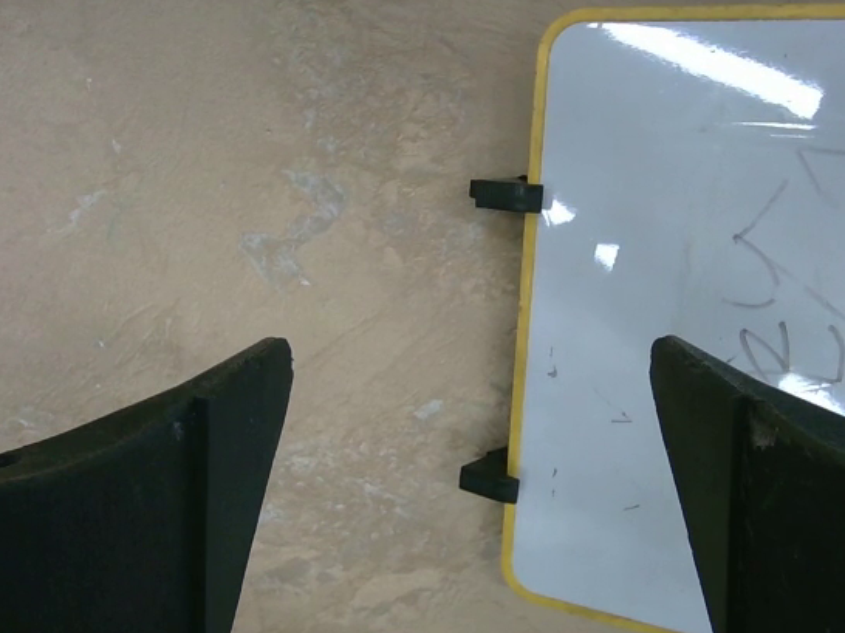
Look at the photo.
The whiteboard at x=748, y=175 lies to the gripper's right.
Depth-wise, along the approach, the whiteboard lies in front of the fingers by 11.5 centimeters.
